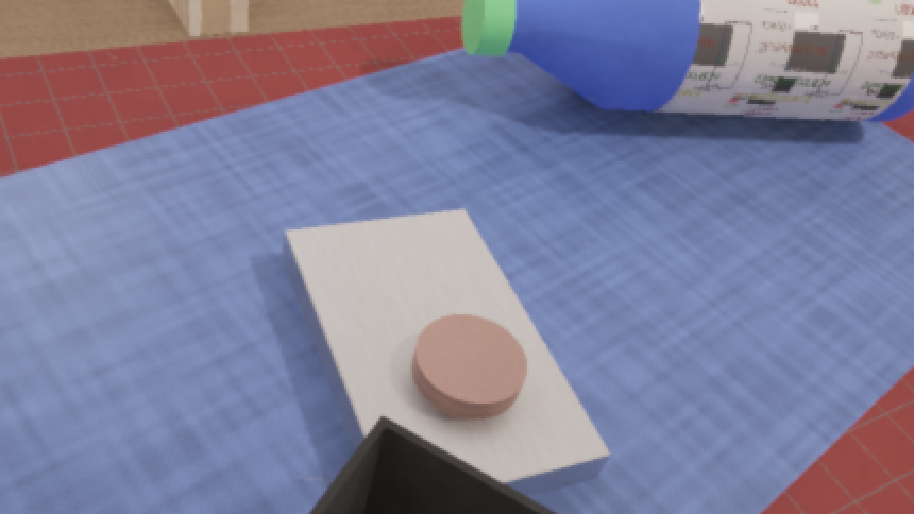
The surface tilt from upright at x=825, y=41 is 30 degrees.
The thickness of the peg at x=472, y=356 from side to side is 3cm.
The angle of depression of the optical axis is 42 degrees.
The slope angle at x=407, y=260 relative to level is 0 degrees.
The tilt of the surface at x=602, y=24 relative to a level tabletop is 63 degrees.
